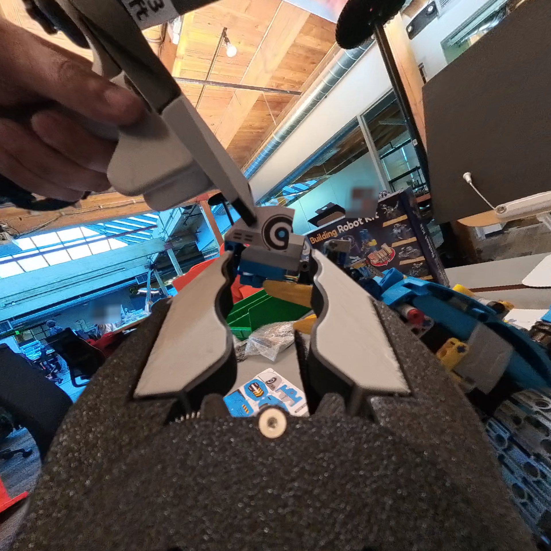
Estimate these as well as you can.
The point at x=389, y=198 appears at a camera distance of 17.6 inches.
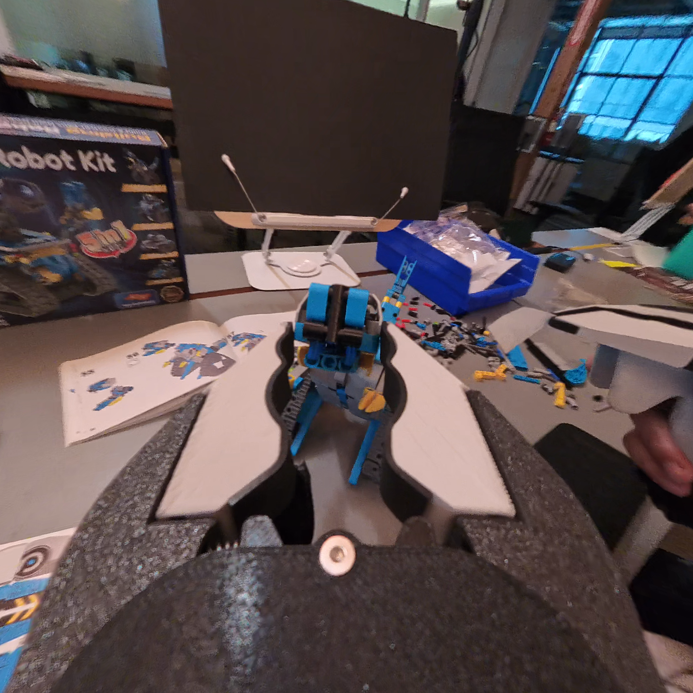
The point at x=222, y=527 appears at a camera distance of 2.4 inches.
